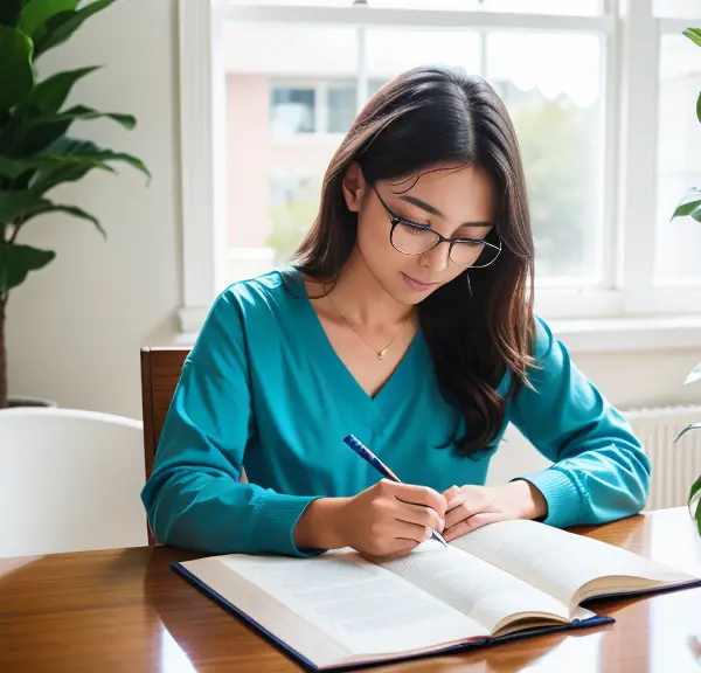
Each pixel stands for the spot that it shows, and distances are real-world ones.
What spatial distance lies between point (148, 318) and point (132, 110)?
0.51 m

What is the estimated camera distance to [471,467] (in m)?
1.53

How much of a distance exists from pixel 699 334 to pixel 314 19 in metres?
1.35

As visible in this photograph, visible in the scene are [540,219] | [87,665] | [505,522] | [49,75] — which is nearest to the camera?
[87,665]

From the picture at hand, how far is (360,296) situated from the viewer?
1.55 m

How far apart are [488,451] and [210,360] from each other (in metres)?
0.45

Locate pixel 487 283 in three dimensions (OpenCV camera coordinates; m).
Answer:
(0.21, -0.08, 1.56)

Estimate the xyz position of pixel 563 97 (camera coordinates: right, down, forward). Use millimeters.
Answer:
(609, -683, 2916)

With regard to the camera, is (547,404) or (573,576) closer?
(573,576)

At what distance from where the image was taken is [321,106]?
2812 mm

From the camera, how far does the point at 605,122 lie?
2879 millimetres

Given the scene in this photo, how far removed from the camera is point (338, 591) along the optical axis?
0.99 m

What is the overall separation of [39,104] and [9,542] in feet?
3.24

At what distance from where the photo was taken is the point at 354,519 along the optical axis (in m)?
1.10

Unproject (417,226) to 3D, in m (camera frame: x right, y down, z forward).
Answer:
(0.09, -0.15, 1.35)

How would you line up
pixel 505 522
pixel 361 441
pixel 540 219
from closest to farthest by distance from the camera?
pixel 505 522 → pixel 361 441 → pixel 540 219

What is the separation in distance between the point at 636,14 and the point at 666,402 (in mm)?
1078

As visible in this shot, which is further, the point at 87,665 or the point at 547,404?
the point at 547,404

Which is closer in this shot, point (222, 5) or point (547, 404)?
point (547, 404)

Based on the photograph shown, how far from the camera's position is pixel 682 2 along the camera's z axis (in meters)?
2.87

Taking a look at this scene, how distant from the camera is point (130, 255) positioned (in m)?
2.50

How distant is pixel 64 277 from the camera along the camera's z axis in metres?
2.48

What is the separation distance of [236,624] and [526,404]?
2.43ft
